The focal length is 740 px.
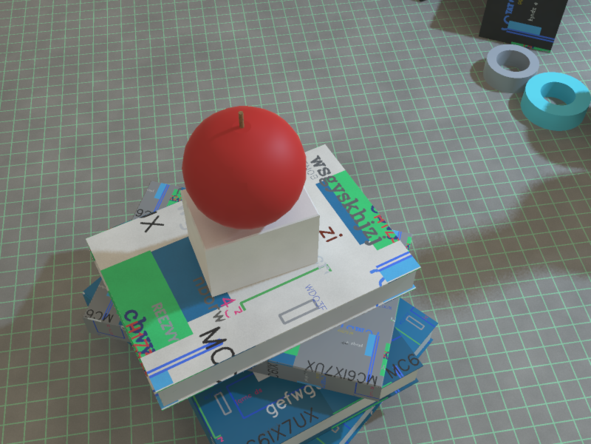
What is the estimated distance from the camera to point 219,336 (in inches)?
17.57

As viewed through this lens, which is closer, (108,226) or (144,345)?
(144,345)

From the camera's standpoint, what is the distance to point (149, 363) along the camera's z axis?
0.435 metres

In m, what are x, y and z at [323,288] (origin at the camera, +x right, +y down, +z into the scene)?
(0.018, 0.042, 0.468)

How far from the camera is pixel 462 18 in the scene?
790 millimetres

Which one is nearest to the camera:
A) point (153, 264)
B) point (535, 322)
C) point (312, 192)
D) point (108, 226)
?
point (153, 264)

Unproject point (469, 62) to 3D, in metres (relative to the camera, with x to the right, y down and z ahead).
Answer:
(0.174, -0.159, 0.746)

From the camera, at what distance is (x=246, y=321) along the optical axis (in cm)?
45.3

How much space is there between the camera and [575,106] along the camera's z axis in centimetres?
67.9

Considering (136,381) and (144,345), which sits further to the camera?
(136,381)

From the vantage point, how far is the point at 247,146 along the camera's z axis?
0.388 m

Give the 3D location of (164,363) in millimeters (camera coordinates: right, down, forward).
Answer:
(-77, 83, 435)

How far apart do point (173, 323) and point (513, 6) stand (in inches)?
19.06

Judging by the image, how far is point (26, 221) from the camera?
61.9 centimetres

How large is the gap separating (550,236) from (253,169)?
32.6 centimetres

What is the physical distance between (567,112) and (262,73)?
289 mm

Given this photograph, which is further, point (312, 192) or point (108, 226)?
point (108, 226)

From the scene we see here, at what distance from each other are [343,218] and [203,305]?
0.112 m

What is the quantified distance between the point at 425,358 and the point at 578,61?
38.2cm

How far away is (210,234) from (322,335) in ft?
0.338

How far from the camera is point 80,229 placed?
2.017 feet

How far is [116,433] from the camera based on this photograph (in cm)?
50.7

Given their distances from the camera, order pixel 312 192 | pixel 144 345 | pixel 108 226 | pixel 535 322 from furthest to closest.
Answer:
1. pixel 108 226
2. pixel 535 322
3. pixel 312 192
4. pixel 144 345
